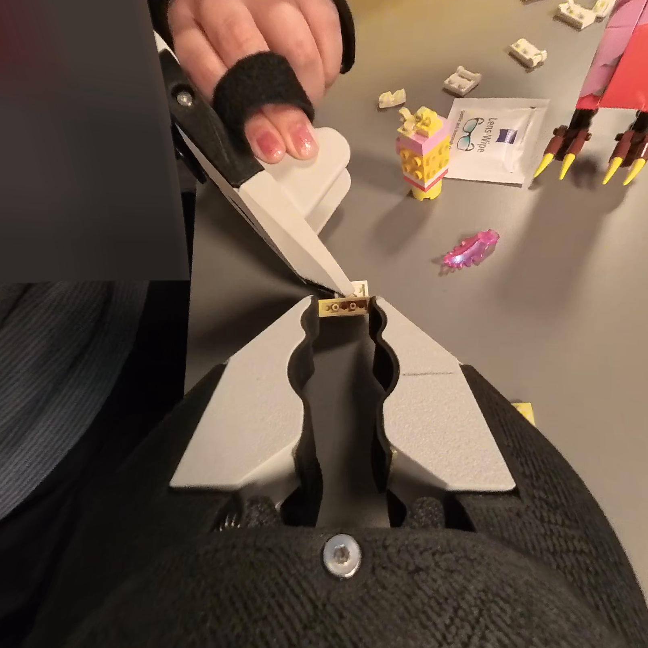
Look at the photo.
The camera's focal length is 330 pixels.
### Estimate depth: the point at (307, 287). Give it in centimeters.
Its depth is about 18.0 centimeters.

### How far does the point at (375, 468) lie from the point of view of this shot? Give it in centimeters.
12.7 centimeters.

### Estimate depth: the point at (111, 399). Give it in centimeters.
Its depth is about 25.5 centimeters.

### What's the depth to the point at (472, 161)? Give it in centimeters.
Somewhere near 17.2 centimeters.

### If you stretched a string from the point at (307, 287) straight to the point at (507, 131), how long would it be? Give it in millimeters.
About 137 millimeters, straight-line.

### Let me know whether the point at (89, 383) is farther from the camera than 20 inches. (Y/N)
N

